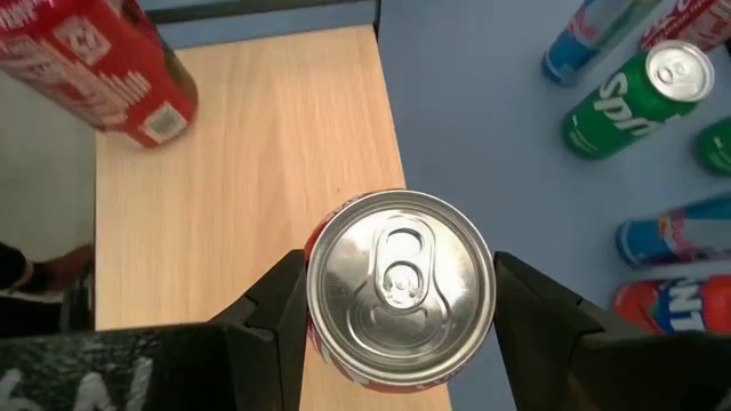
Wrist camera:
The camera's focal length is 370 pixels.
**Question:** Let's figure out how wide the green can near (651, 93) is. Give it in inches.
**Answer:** about 2.4 inches

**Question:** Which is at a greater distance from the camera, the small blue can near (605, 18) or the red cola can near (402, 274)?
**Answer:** the small blue can

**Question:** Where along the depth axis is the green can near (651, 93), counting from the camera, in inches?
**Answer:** about 11.5 inches

